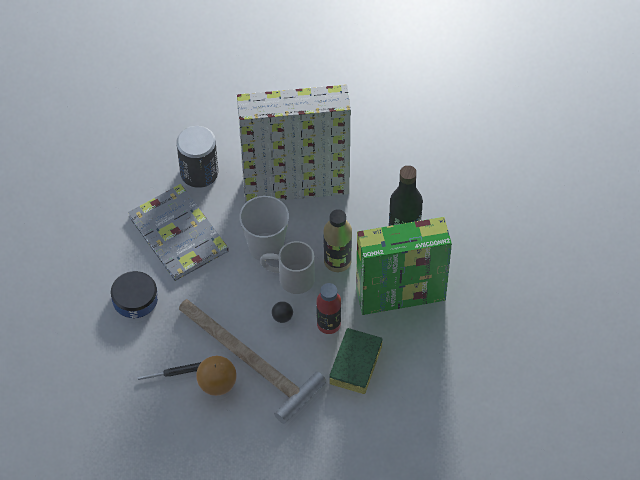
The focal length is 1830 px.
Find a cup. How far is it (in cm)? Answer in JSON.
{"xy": [264, 225], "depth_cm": 343.5}
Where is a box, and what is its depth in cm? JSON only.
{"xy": [295, 142], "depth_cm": 333.6}
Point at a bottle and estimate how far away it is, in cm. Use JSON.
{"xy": [337, 242], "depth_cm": 332.1}
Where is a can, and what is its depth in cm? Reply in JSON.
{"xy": [134, 294], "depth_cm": 334.8}
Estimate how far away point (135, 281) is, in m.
3.362
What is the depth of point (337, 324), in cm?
332.4
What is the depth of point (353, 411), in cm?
325.9
